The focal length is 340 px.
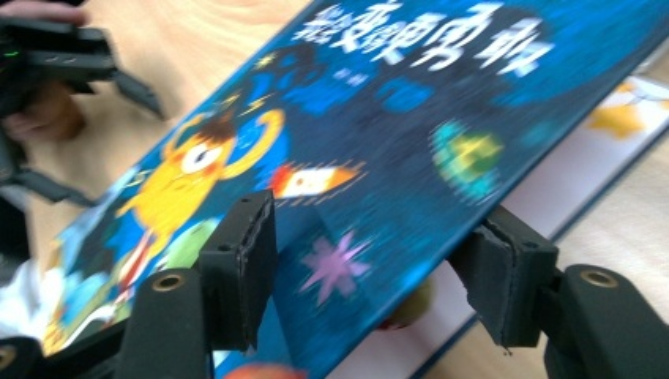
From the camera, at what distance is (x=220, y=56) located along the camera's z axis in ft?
0.897

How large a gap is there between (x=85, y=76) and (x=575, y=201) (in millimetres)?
302

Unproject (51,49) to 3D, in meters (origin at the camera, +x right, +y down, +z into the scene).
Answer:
(-0.195, -0.096, 0.235)

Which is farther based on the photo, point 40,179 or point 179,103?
point 179,103

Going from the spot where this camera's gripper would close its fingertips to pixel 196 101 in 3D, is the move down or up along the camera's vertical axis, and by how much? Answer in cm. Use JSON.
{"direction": "up", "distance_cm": 7.2}

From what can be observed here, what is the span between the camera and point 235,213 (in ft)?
0.279

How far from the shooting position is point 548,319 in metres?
0.067

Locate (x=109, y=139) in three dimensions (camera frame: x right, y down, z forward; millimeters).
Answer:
(-183, -40, 278)

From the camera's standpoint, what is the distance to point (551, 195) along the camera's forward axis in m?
0.142

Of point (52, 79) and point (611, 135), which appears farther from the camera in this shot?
point (52, 79)

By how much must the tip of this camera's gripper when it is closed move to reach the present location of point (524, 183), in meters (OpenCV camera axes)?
(0.074, -0.009, 0.036)

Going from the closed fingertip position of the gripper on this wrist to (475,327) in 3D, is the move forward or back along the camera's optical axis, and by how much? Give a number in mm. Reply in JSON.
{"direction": "forward", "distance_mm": 20}

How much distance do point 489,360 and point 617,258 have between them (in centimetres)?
6.0

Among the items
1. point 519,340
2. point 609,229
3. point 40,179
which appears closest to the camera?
point 519,340

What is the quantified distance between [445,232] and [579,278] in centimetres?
2.8

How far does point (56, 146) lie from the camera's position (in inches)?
11.99

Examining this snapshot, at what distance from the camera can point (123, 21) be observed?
1.209 ft

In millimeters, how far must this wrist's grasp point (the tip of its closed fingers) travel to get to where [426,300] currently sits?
58

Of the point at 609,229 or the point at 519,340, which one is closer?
the point at 519,340

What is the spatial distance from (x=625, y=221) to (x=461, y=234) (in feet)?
0.307

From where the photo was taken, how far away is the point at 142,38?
13.25 inches

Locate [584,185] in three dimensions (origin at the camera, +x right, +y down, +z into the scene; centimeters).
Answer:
(10.3, -0.1, 14.0)

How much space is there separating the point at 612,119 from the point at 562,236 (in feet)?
0.190

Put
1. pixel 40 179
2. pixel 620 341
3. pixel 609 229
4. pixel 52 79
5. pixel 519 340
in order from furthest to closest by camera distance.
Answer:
pixel 52 79, pixel 40 179, pixel 609 229, pixel 519 340, pixel 620 341

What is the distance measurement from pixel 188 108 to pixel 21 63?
103mm

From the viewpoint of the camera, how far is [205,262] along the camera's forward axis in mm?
68

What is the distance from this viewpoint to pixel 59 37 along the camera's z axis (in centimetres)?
23.1
